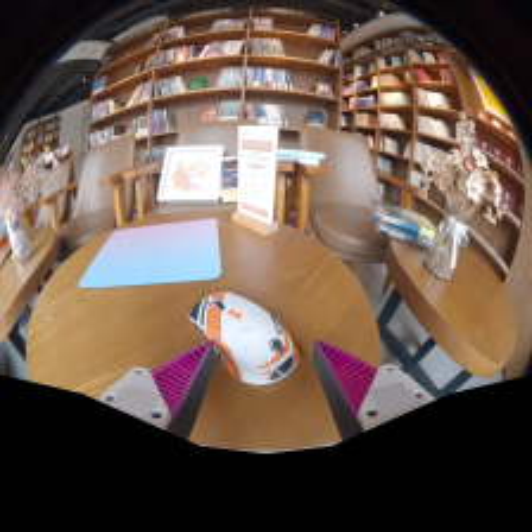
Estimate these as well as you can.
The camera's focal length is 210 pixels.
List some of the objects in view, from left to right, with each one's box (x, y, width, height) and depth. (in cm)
- blue pink mouse pad: [78, 218, 143, 69]; 33.4 cm
- brown leather chair: [147, 119, 112, 97]; 86.4 cm
- white framed picture: [157, 145, 66, 57]; 84.1 cm
- white orange computer mouse: [190, 292, 109, 93]; 16.2 cm
- white menu sign stand: [233, 126, 45, 109]; 34.1 cm
- stack of books: [278, 150, 47, 16]; 64.1 cm
- brown leather chair: [299, 126, 88, 138]; 96.5 cm
- stack of books: [373, 200, 64, 47]; 44.1 cm

